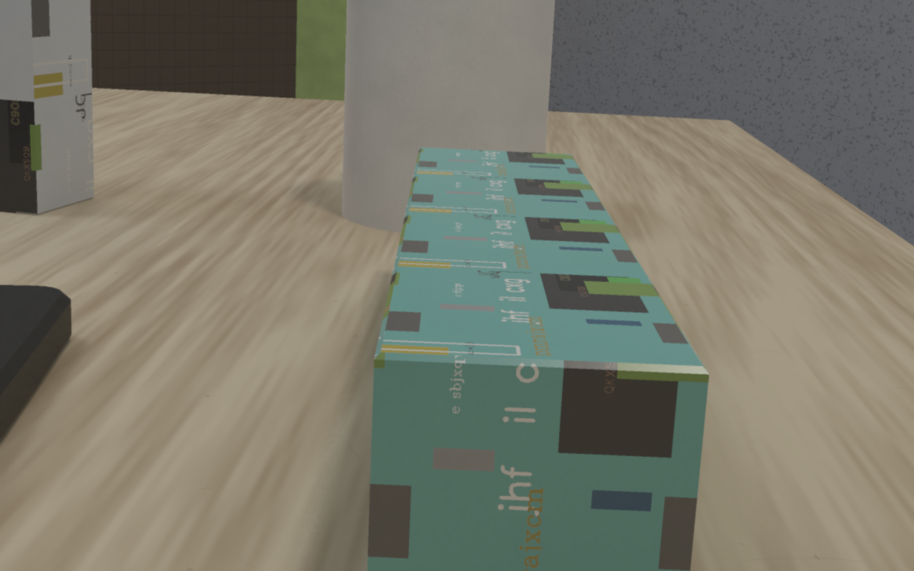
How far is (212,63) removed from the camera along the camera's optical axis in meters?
4.037

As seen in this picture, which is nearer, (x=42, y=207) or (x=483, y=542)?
(x=483, y=542)

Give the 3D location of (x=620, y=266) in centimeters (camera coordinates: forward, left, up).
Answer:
(22.5, -2.9, 0.3)

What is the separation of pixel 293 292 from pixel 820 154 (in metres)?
3.678

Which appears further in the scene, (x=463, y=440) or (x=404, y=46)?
(x=404, y=46)

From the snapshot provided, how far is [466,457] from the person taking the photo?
0.171 metres

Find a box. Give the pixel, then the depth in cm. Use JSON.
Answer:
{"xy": [528, 382], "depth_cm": 16.8}

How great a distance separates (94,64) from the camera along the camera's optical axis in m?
3.777

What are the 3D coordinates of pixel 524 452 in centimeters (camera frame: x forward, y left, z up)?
(17.1, -0.9, -2.2)

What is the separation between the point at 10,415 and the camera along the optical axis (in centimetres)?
24.5

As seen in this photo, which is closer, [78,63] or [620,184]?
[78,63]

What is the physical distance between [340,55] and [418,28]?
54.60 inches

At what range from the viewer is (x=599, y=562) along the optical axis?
0.572 ft

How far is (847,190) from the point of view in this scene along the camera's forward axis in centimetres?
378.9

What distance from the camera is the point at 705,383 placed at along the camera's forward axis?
16.8 centimetres

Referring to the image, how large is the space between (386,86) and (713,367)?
0.594 ft

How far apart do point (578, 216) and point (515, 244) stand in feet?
0.114

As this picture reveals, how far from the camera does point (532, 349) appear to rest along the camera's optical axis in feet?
0.567
